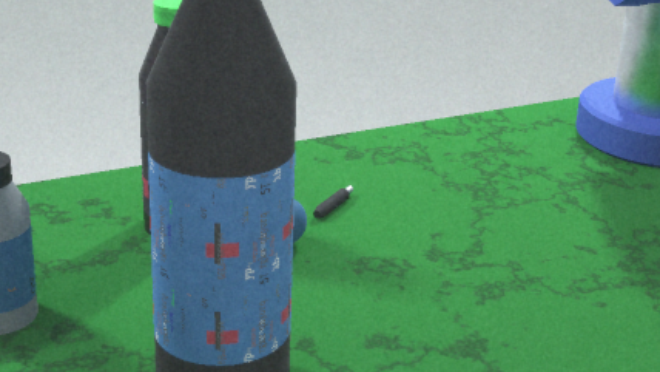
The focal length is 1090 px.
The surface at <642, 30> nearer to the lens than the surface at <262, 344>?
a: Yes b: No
b
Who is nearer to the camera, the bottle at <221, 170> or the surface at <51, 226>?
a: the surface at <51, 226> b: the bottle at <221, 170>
b
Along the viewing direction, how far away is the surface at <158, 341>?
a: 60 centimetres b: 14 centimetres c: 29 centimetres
a
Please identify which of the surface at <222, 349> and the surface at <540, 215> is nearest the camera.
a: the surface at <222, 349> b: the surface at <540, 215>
a
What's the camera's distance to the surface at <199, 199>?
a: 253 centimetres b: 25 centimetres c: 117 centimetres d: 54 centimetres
d
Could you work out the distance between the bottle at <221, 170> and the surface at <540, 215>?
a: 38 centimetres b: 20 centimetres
a
